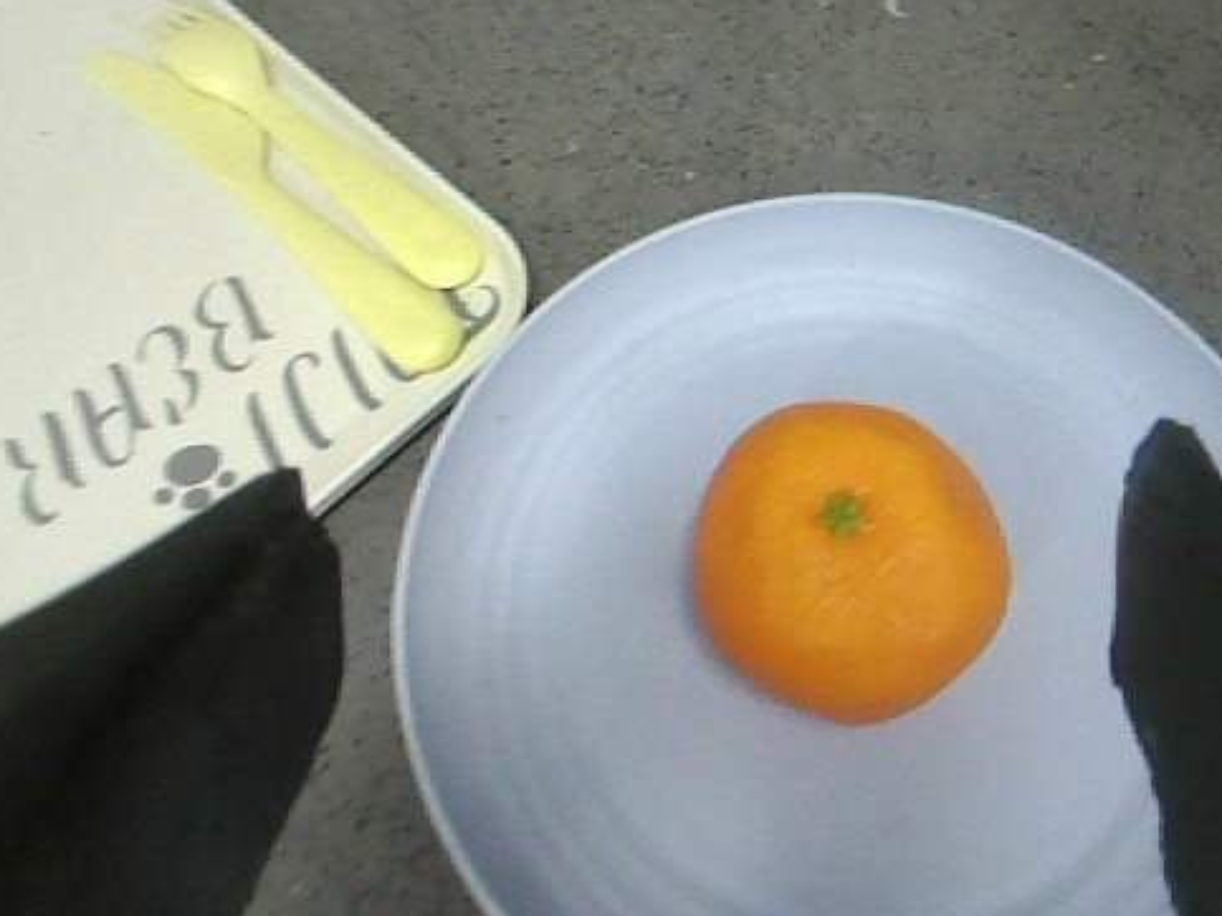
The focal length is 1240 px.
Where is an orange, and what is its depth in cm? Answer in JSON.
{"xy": [851, 570], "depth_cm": 26.5}
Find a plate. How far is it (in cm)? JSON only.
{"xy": [155, 360], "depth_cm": 35.6}
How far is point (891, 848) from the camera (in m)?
0.288
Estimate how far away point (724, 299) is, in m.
0.353
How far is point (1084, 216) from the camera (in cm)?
38.7
